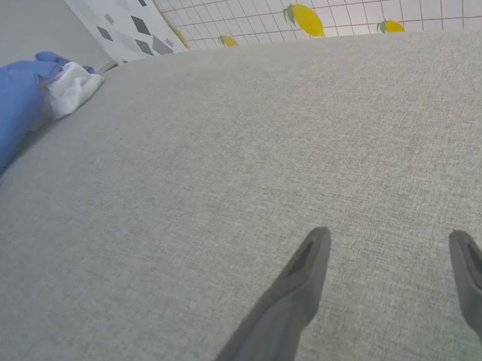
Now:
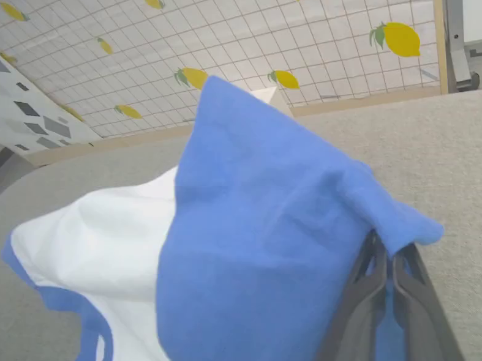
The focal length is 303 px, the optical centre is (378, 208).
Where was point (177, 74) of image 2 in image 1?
[287, 10]
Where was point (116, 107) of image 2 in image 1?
[220, 38]
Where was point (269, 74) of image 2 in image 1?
[379, 24]
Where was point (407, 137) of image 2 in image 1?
out of view
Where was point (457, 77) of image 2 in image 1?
out of view
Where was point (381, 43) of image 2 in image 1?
out of view
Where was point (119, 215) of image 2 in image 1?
out of view
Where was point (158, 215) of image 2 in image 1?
out of view
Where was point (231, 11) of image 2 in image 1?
out of view
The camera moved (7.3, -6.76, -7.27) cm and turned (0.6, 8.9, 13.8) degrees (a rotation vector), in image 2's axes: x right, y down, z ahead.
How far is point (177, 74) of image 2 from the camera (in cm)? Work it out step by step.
Same point in image 1: (287, 10)
Lens distortion: small
Corrected for the turn = (287, 10) rotated by (-0.6, -8.9, -13.8) degrees = (185, 35)
Shift in y = 35 - 74 = -39 px
Pixels from centre = 35 - 208 = -173 px
Depth = (focal length * move down - pixels from centre * move ahead) / shift = (303 * (-6.76) - (-173) * (-7.27)) / (-39) = (-2048.28 - 1257.71) / (-39) = -3305.99 / (-39) = 84.8 cm
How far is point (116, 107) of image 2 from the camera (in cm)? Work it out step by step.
Same point in image 1: (220, 38)
Lens distortion: too large to triangulate
Depth by eye ≈ 97.4 cm
